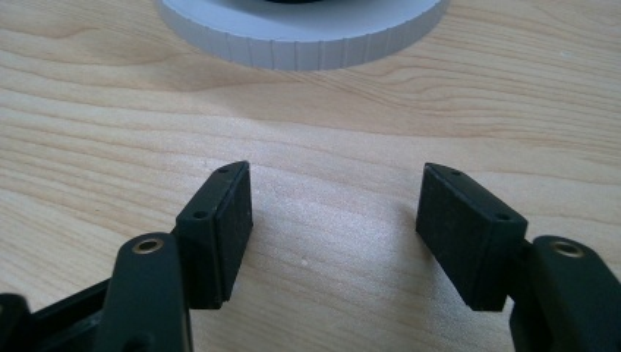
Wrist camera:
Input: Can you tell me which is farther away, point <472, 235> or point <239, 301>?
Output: point <239, 301>
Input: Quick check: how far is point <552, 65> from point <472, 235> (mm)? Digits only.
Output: 125
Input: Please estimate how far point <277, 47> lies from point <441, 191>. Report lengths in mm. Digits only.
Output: 91
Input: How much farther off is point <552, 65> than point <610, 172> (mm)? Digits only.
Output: 27
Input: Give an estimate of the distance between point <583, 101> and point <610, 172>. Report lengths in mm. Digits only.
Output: 35
